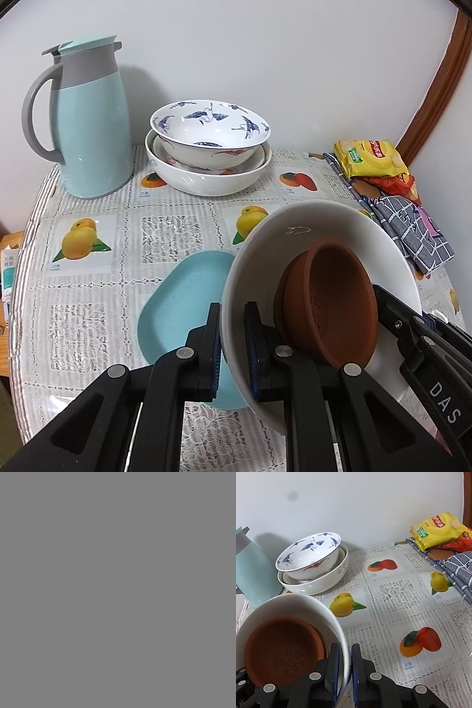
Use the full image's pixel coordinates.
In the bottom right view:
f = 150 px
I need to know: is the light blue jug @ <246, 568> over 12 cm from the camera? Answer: Yep.
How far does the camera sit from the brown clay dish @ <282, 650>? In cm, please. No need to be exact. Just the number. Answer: 11
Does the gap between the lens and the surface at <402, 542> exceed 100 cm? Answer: Nope.
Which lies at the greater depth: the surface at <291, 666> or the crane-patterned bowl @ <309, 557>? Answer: crane-patterned bowl @ <309, 557>
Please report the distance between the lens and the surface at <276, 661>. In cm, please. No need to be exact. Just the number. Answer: 11
